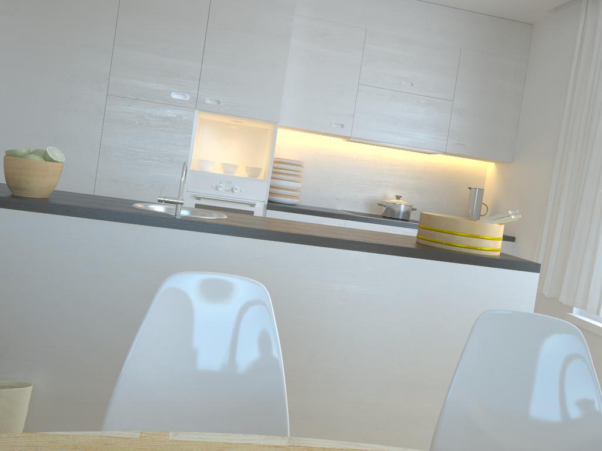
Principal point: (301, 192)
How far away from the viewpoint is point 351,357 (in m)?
2.07

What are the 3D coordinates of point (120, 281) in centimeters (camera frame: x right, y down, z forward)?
(-66, 33, 191)

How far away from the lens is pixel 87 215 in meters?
1.87

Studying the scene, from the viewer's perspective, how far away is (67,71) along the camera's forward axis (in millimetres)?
3518

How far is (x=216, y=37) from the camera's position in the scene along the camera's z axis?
3.68 m

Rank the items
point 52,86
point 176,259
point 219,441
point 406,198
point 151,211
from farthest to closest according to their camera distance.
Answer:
point 406,198
point 52,86
point 151,211
point 176,259
point 219,441

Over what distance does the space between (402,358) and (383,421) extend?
27 centimetres

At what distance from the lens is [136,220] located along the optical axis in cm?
190

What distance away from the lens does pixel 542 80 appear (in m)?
4.08

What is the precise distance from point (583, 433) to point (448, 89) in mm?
3307

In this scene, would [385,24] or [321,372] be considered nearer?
[321,372]

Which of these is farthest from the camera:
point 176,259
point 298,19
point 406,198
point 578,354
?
point 406,198

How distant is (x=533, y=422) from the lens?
1293 millimetres

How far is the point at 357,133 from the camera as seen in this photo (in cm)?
409

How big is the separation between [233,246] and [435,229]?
908mm

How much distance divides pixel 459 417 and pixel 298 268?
0.87 metres

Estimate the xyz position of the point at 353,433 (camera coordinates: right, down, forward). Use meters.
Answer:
(0.21, 0.97, 2.09)

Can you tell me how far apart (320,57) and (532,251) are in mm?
2175

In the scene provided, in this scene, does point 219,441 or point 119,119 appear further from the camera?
point 119,119

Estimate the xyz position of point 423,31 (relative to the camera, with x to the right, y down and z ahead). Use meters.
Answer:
(0.98, -1.29, 4.14)

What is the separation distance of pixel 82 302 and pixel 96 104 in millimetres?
2044

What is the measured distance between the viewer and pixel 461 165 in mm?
4669
